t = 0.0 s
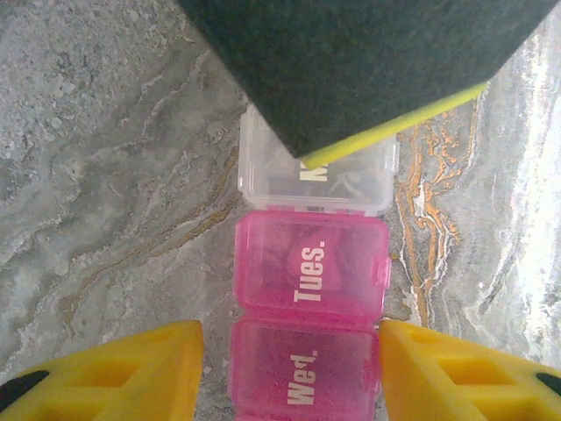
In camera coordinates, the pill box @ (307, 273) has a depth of 8.9 centimeters.
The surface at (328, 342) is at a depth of 8.9 centimeters.
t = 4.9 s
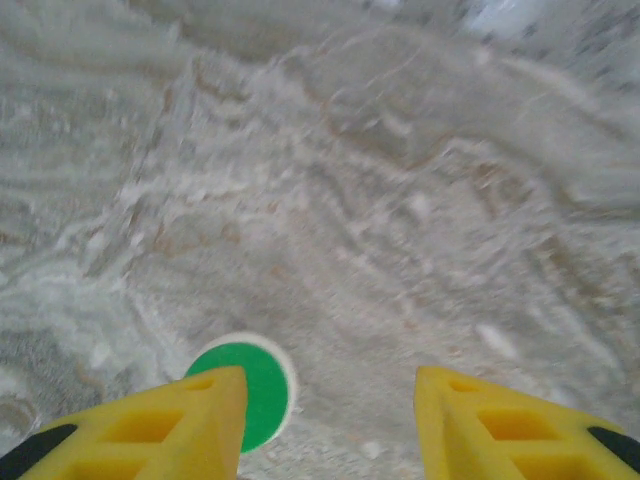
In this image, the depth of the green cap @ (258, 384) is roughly 14.6 centimeters.
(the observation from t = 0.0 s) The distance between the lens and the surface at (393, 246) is 11.0 centimeters.
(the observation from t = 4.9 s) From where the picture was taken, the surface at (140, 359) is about 24.0 centimeters away.
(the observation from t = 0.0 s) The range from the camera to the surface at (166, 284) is 11.8 centimeters.
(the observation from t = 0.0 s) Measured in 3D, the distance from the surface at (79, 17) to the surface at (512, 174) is 15.2 centimeters.
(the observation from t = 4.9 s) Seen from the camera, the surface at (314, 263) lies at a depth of 27.3 centimeters.
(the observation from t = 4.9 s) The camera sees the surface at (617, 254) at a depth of 31.0 centimeters.
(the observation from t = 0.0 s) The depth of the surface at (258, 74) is 3.2 centimeters.
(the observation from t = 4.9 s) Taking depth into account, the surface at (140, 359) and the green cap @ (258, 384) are 13.1 centimeters apart.
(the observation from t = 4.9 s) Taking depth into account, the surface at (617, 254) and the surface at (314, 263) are 24.4 centimeters apart.
